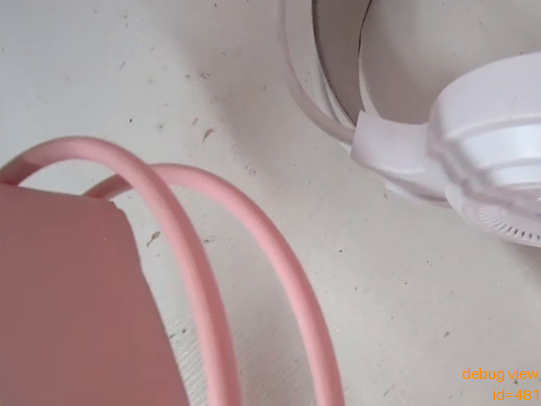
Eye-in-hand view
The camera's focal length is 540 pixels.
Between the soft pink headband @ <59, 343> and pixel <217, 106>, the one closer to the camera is the soft pink headband @ <59, 343>.
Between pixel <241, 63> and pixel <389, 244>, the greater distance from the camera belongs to pixel <241, 63>.
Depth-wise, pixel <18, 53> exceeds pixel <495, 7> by 173 millimetres.
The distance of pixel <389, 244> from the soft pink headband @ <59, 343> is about 159 millimetres.
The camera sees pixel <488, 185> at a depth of 163 millimetres.
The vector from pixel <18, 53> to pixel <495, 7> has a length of 327 millimetres.
